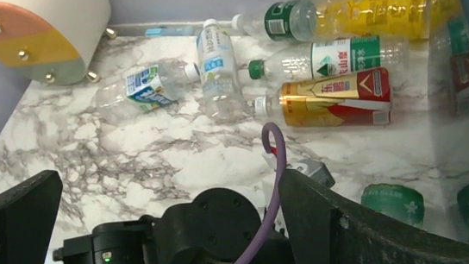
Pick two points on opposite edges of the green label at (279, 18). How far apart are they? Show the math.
Physical span ≈ 5.9 cm
Endpoints: (278, 40), (280, 2)
Apparent span = √((280 − 278)² + (40 − 2)²) = 38 px
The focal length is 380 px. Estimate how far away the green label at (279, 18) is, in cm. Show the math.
Depth = focal length × physical span / apparent span = 380 × 5.9 / 38 = 59.0 cm
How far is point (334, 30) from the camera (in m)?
0.559
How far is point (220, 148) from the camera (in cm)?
60.7
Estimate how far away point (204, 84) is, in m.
0.615
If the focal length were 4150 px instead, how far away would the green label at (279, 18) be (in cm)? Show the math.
Depth = focal length × physical span / apparent span = 4150 × 5.9 / 38 = 644.3 cm
